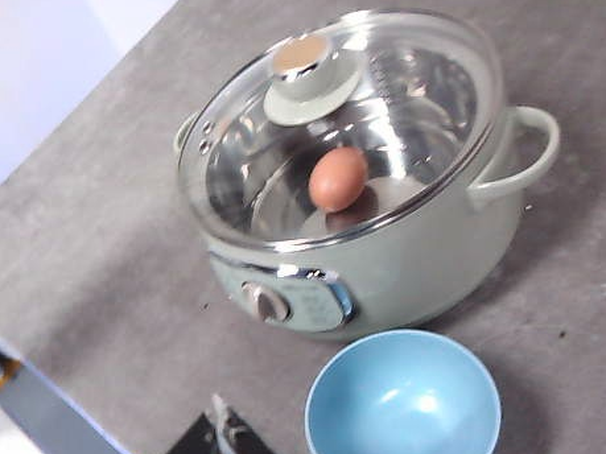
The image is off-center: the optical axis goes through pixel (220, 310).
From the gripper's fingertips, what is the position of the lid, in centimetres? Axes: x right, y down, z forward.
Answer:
(14.7, -20.7, 34.9)
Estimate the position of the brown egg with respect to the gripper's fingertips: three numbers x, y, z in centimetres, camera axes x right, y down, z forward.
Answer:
(9.5, -13.5, 33.8)
